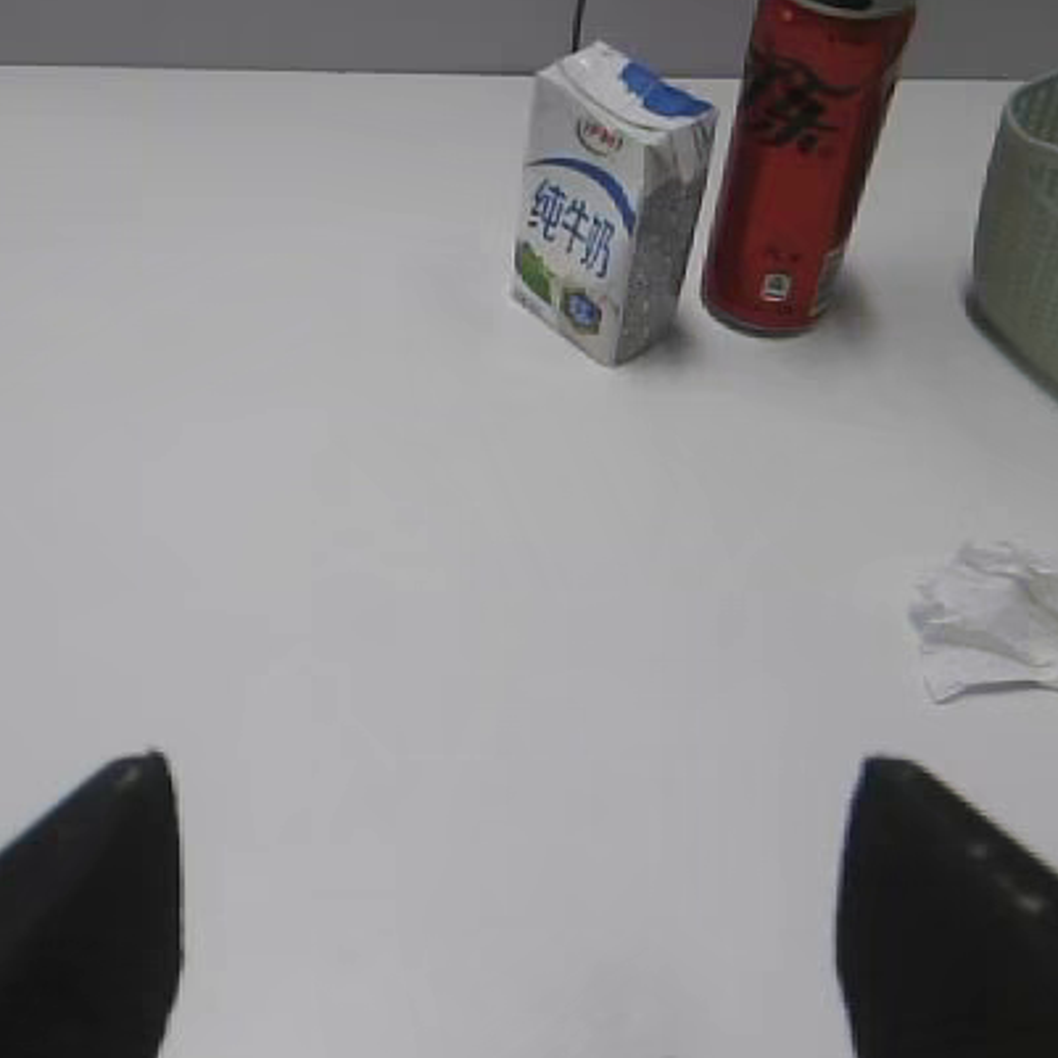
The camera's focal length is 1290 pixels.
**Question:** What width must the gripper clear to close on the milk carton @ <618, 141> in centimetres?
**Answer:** roughly 6.7 cm

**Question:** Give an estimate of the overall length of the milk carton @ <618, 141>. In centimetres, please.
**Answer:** About 11.0 cm.

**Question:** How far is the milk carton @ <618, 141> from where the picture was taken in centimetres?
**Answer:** I'd say 44.8 cm.

